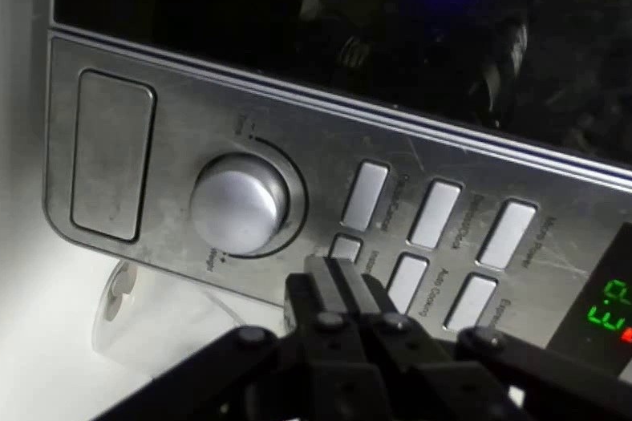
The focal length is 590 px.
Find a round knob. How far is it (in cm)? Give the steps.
Position in the image: (237, 206)
Edge pixels: (218, 249), (259, 158)
Apparent span = √((259 - 218)² + (249 - 158)²) = 100 px
Actual span ≈ 3.2 cm
Distance from the camera = focal length × actual span / apparent span = 590 × 3.2 / 100 = 18.9 cm
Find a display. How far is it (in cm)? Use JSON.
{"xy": [625, 304], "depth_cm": 17.2}
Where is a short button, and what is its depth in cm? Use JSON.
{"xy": [345, 247], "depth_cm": 18.5}
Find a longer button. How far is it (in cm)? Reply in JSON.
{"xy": [406, 283], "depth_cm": 18.5}
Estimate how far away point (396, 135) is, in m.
0.168
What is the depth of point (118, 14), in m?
0.176
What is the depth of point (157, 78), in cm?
18.0
